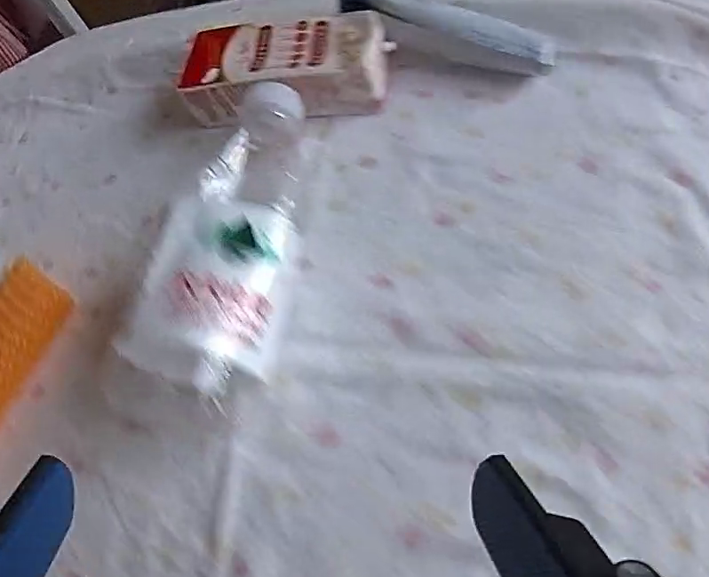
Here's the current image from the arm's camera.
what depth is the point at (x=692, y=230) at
Approximately 225 millimetres.

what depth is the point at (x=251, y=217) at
Approximately 215 millimetres.

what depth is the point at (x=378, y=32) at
Approximately 276 millimetres.

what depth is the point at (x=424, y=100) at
Approximately 291 millimetres.

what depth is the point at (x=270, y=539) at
Approximately 205 millimetres.

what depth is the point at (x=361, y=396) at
Approximately 225 millimetres.

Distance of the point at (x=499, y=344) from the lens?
Approximately 223 millimetres.

